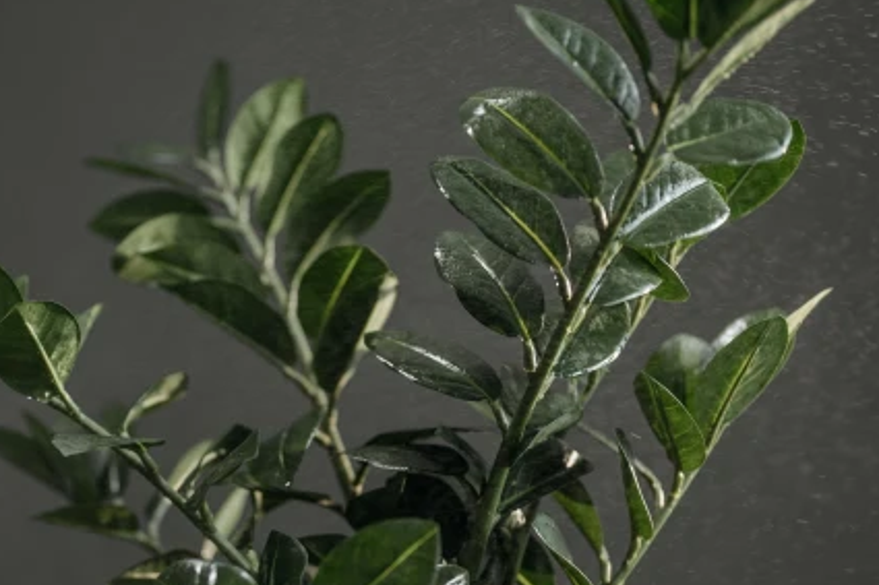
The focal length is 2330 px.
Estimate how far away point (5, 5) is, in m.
1.40
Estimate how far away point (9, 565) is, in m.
1.38
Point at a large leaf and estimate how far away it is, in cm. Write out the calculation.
Position in the image: (342, 309)
Edge pixels: (321, 385), (360, 244)
Apparent size = √((360 - 321)² + (385 - 244)²) = 146 px
Actual size ≈ 6.8 cm
Depth = focal length × actual size / apparent size = 2330 × 6.8 / 146 = 108.5 cm
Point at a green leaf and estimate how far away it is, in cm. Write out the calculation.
Position in the image: (183, 255)
Edge pixels: (116, 247), (255, 265)
Apparent size = √((255 - 116)² + (265 - 247)²) = 140 px
Actual size ≈ 6.8 cm
Depth = focal length × actual size / apparent size = 2330 × 6.8 / 140 = 113.2 cm
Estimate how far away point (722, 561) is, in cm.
125.6
